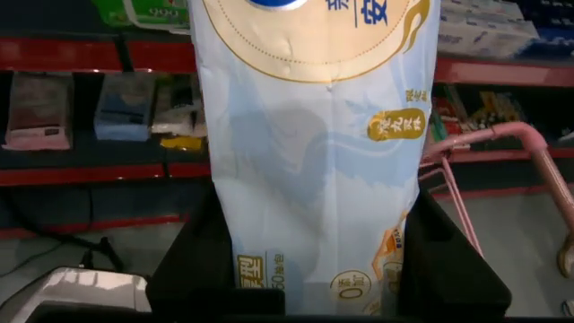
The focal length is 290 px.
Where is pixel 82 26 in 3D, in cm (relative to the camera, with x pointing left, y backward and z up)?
(24.6, -36.6, 16.6)

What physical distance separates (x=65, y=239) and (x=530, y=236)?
82.40 inches

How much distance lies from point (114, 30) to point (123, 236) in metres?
0.927

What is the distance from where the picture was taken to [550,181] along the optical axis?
0.483 meters

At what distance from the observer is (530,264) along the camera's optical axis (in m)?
1.479

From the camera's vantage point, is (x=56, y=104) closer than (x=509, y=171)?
Yes

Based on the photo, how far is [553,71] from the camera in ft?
1.826

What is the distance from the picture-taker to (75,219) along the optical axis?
100.3 cm

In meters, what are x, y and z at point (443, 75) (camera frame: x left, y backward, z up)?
(-0.268, -0.495, 0.144)

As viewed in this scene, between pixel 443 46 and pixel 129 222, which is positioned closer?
pixel 443 46

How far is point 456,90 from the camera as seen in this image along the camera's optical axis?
989 millimetres

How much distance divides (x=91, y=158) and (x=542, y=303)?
1978 millimetres

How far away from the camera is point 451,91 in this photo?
0.981 meters

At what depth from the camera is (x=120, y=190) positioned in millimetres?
1062

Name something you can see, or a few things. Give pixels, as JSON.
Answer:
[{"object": "tall pale blue wipes pack", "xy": [314, 135]}]

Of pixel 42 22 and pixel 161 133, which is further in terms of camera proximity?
pixel 161 133

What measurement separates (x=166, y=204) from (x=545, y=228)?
73.80 inches

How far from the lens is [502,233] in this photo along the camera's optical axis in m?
1.498
